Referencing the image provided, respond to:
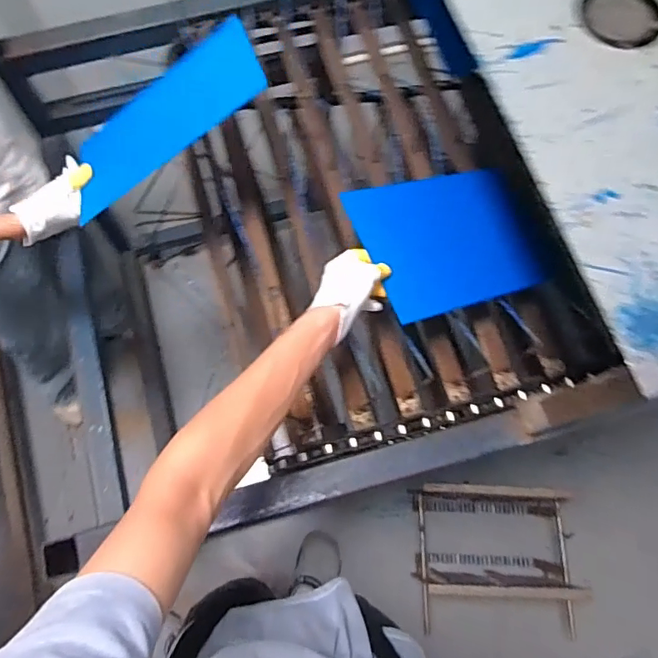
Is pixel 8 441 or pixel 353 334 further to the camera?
pixel 8 441

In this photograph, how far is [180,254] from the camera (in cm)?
162.7

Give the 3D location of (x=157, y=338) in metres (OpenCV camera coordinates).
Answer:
(-0.584, 0.036, 1.642)

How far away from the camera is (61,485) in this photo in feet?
4.759

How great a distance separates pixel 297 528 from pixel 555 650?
798 millimetres

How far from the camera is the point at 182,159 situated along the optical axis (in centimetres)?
92.1

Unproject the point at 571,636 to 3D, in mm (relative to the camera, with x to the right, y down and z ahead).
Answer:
(663, 856, 1442)

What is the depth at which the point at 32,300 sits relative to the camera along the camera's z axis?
967 mm

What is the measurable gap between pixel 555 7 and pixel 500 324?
411 mm

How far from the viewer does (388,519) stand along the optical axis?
60.23 inches

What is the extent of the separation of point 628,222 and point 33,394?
1.502 meters

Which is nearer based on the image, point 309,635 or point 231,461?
point 231,461

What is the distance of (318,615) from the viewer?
0.594m

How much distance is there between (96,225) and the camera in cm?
139.1

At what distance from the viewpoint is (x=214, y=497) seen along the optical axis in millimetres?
416

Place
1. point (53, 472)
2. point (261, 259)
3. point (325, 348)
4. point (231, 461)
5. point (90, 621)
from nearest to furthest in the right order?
1. point (90, 621)
2. point (231, 461)
3. point (325, 348)
4. point (261, 259)
5. point (53, 472)

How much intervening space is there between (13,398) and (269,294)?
3.563ft

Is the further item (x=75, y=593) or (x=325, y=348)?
(x=325, y=348)

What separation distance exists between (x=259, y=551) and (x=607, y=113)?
1.332 m

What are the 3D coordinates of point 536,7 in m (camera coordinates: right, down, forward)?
(0.241, -0.381, 0.640)

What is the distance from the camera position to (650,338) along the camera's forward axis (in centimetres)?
51.3

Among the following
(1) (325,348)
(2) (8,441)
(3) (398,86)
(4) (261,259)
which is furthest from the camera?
(2) (8,441)

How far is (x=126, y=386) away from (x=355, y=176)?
1.011 m
